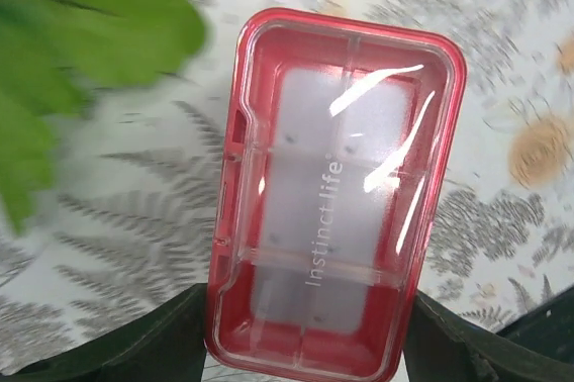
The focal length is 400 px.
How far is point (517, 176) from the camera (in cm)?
23.5
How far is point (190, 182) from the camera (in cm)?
19.6
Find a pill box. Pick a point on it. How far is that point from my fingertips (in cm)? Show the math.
Where the fingertips would meet: pixel (305, 294), depth ≈ 14.9 cm
Pill box: pixel (343, 113), depth ≈ 11.9 cm
Forward = object depth - fingertip depth = 11.9 - 14.9 = -3.0 cm
Right of the fingertips ≈ 1.2 cm
Down from the fingertips ≈ -5.8 cm
Straight-line distance = √(forward² + right² + down²) = √((-3.0)² + 1.2² + (-5.8)²) = 6.6 cm
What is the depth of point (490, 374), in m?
0.073
